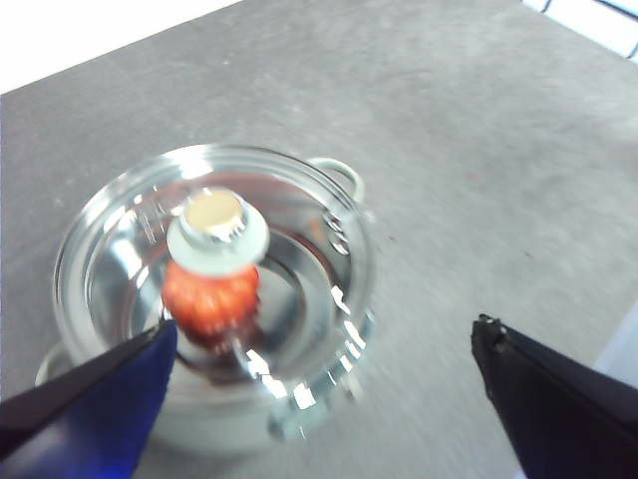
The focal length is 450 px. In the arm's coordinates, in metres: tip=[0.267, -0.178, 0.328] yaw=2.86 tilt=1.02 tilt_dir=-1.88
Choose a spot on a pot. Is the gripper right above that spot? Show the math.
Pot: at (200, 430)
Going straight down, the gripper lands: below the picture
Offset right in the picture ≈ -0.082 m
Offset up in the picture ≈ 0.036 m
Picture right, in the arm's axes = (cos(yaw), sin(yaw)) = (cos(2.86), sin(2.86)) = (-0.961, 0.278)
Picture up, in the arm's axes = (-sin(yaw), cos(yaw)) = (-0.278, -0.961)
Move = offset right × picture right + offset up × picture up = -0.082 × (-0.961, 0.278) + 0.036 × (-0.278, -0.961) = (0.069, -0.057) m
Target = tip + move = (0.267, -0.178) + (0.069, -0.057) = (0.336, -0.235) m
Distance to move = √(0.069² + (-0.057)²) = 0.089 m
Lined up (within 0.02 m)? 0.089 ≥ 0.02, so no
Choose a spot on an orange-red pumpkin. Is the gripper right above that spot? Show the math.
Orange-red pumpkin: at (210, 300)
Going straight down, the gripper lands: below the picture
Offset right in the picture ≈ -0.086 m
Offset up in the picture ≈ 0.131 m
Picture right, in the arm's axes = (cos(yaw), sin(yaw)) = (cos(2.86), sin(2.86)) = (-0.961, 0.278)
Picture up, in the arm's axes = (-sin(yaw), cos(yaw)) = (-0.278, -0.961)
Move = offset right × picture right + offset up × picture up = -0.086 × (-0.961, 0.278) + 0.131 × (-0.278, -0.961) = (0.046, -0.150) m
Target = tip + move = (0.267, -0.178) + (0.046, -0.150) = (0.313, -0.328) m
Distance to move = √(0.046² + (-0.150)²) = 0.157 m
Lined up (within 0.02 m)? 0.157 ≥ 0.02, so no
